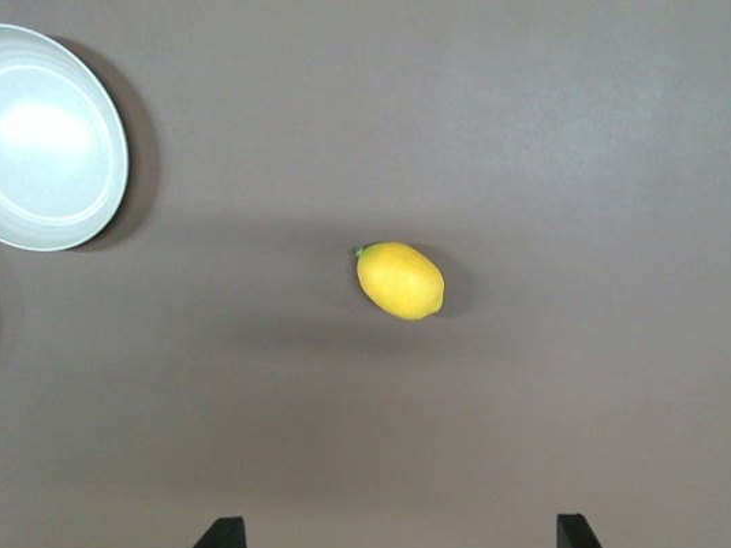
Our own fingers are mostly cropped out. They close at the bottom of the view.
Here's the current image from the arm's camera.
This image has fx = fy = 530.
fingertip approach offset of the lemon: 32.6 cm
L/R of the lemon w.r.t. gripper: left
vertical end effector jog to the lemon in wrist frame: up 6.8 cm
